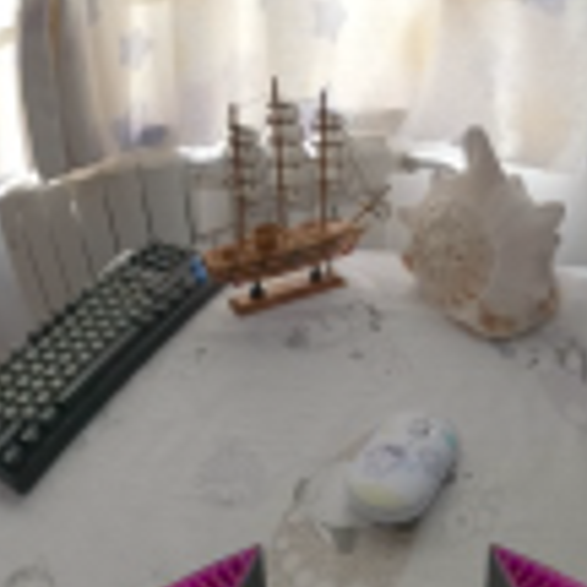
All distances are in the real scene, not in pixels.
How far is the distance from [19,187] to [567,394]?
102.4 cm

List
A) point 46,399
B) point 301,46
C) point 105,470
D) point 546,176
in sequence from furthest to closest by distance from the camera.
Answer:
point 546,176 → point 301,46 → point 46,399 → point 105,470

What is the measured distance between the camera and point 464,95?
2.062ft

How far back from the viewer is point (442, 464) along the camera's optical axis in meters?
0.295

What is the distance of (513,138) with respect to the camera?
63.7 cm

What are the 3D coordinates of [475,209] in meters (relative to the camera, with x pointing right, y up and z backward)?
(0.176, 0.089, -0.444)

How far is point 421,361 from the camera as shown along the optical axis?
42.0 cm

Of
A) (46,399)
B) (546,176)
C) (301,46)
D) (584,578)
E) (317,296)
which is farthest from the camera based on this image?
(546,176)

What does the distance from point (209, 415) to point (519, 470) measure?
0.818ft

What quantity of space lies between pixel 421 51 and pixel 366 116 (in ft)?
0.483

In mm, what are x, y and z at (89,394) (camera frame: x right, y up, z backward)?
(-183, -80, -387)

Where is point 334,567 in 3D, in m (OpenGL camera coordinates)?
(0.020, -0.164, -0.252)

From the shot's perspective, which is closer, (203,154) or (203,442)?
(203,442)

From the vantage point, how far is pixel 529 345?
427 mm

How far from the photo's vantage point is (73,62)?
0.653 meters

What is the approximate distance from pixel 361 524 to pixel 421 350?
200mm

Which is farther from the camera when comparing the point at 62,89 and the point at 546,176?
the point at 546,176

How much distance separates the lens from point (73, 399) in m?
0.372

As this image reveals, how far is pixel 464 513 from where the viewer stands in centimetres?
27.4

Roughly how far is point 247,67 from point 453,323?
52.7cm

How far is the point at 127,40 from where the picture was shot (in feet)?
2.474

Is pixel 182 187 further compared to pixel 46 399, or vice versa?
pixel 182 187

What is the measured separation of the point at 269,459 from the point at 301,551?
0.083 meters
